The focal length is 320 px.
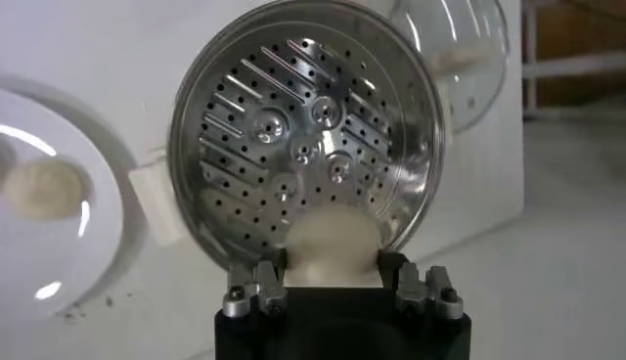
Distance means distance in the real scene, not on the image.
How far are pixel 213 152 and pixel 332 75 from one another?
0.539ft

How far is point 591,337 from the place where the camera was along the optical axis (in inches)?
17.43

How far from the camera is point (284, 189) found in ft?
1.286

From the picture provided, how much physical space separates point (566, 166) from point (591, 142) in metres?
0.234

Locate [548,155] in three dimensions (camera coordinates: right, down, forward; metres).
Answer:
(0.774, -0.088, 1.062)

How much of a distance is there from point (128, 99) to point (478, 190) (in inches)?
26.46

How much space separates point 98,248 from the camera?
0.455 m

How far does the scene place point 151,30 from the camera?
433mm

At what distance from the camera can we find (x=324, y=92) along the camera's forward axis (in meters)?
0.382

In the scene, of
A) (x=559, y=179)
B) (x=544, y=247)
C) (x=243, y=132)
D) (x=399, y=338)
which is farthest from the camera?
(x=559, y=179)

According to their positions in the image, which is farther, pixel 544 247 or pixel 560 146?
pixel 560 146

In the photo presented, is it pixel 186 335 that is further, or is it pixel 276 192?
pixel 186 335

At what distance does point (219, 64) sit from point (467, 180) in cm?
55.3

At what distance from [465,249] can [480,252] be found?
3.2cm

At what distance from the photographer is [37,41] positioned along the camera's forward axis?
39.6cm

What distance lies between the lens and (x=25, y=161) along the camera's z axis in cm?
41.2

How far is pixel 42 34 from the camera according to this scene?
0.396m

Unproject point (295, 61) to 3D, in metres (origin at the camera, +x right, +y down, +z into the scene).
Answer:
(-0.023, -0.136, 0.362)

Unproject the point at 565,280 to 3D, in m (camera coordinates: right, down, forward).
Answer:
(0.432, 0.171, 0.551)

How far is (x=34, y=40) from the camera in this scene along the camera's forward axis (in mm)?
395

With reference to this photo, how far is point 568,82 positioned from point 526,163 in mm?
581

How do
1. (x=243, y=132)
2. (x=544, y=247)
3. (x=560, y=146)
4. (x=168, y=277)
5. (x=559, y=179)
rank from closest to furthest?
(x=243, y=132), (x=168, y=277), (x=544, y=247), (x=559, y=179), (x=560, y=146)
